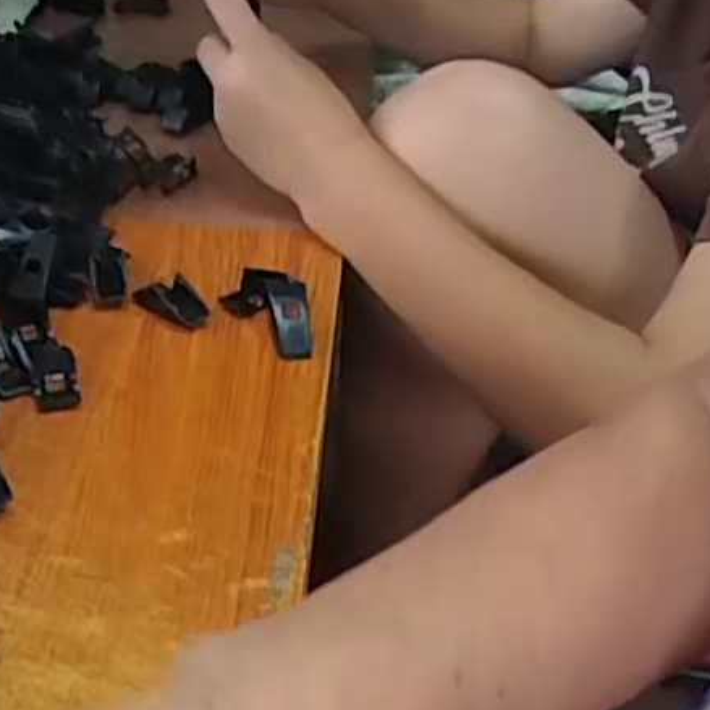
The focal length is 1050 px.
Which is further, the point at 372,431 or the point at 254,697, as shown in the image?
the point at 372,431

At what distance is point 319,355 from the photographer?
0.48m

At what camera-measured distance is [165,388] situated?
1.507 feet

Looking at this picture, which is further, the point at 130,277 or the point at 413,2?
the point at 413,2

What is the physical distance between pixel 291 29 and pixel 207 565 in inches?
22.71

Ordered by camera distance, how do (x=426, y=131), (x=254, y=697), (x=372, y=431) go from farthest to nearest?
(x=372, y=431) > (x=426, y=131) > (x=254, y=697)

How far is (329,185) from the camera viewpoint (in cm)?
56.7

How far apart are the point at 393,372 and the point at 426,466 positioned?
0.07 m

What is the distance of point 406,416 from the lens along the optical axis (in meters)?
0.63

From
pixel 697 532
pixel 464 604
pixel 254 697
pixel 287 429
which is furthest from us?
pixel 287 429

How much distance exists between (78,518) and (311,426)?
0.351 ft

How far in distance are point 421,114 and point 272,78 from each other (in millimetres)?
84

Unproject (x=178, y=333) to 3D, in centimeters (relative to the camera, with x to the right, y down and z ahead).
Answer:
(-8.4, -1.0, 49.6)

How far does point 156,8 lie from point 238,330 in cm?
55.9

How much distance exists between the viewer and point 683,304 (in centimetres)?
50.3

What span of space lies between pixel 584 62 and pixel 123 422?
618 mm

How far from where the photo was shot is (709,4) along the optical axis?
704mm

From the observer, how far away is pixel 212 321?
502 mm

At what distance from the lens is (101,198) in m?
0.60

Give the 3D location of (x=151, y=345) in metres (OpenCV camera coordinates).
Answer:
(-0.095, -0.005, 0.485)

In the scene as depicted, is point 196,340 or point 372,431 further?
point 372,431

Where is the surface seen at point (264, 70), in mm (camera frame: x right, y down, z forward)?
(-50, -158, 575)

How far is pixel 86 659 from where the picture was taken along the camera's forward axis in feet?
1.11
